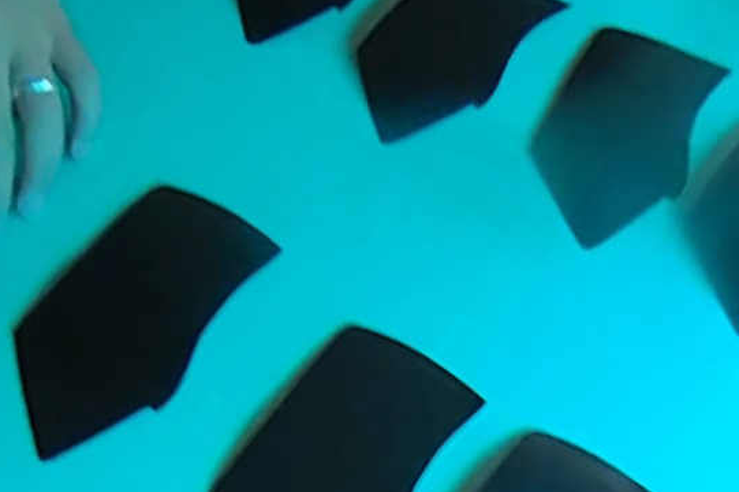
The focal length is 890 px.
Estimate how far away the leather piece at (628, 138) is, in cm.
46.2
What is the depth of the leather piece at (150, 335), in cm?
40.0
